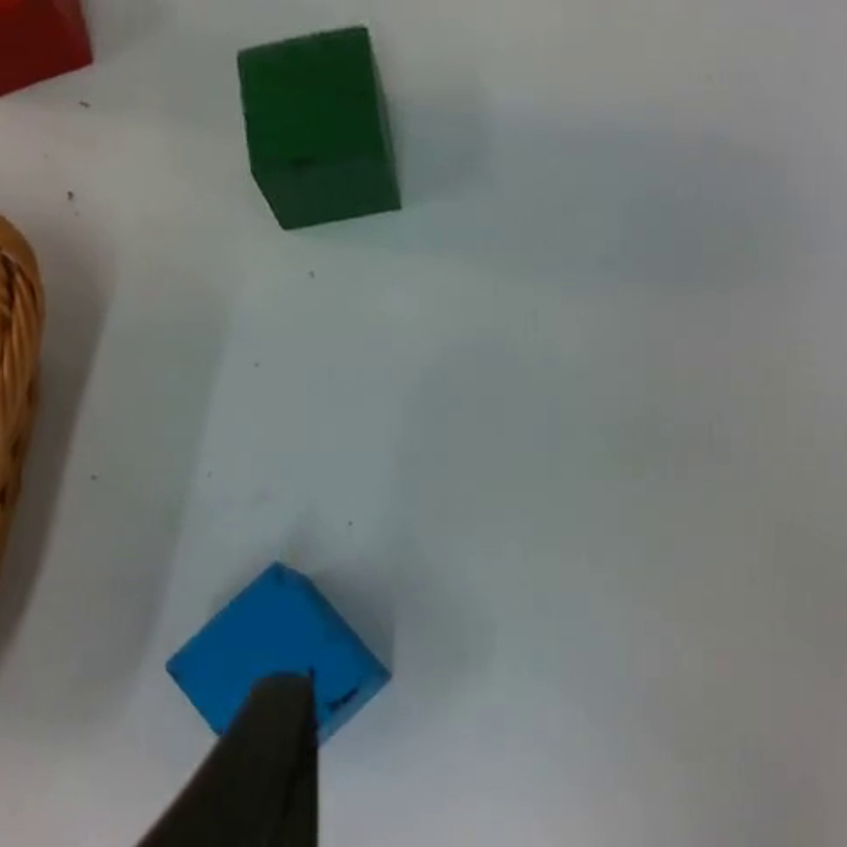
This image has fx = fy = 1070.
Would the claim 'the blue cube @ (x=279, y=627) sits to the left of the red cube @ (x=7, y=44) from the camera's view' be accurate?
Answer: no
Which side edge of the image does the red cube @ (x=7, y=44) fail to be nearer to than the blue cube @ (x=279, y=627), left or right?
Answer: right
